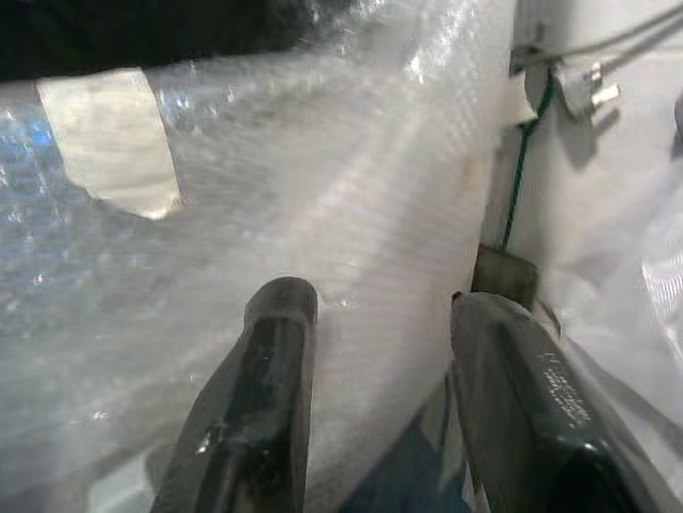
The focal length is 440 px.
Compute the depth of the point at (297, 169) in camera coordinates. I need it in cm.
19.4 centimeters.
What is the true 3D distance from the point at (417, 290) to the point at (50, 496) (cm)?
That's roughly 21.4 centimeters.
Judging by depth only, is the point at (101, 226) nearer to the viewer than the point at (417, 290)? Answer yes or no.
Yes.
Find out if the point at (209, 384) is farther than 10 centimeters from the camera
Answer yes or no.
No.
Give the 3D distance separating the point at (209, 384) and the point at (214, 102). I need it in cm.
Straight line: 12.9 centimeters.
